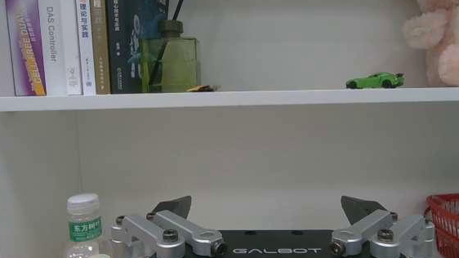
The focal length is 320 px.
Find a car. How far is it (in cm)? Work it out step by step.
Pixel: (376, 80)
Endpoints: (348, 80), (404, 80)
Apparent size = 404 - 348 = 56 px
Physical size ~ 7.9 cm
Distance = focal length * physical size / apparent size = 320 * 7.9 / 56 = 45.1 cm
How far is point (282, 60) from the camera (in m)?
0.654
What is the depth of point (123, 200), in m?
0.662
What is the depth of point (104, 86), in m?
0.454
